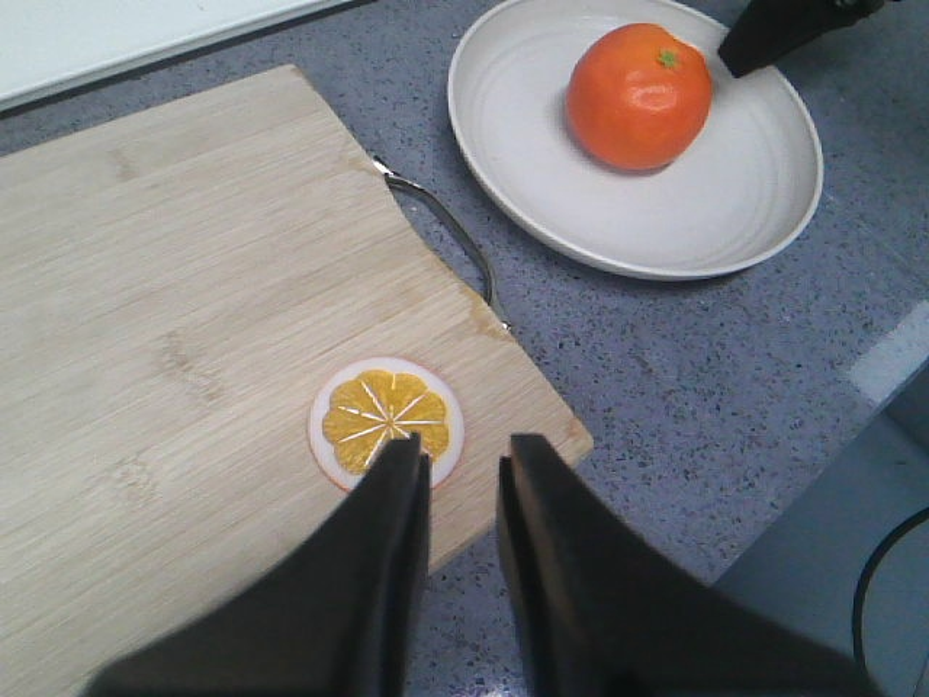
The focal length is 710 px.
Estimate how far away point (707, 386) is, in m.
0.324
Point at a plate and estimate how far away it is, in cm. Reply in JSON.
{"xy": [714, 214], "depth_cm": 37.9}
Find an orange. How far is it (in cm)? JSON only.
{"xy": [640, 87], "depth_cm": 34.0}
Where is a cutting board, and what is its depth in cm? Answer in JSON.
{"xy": [208, 250], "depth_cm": 29.8}
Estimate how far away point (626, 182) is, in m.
0.381
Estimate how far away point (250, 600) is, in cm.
7.1
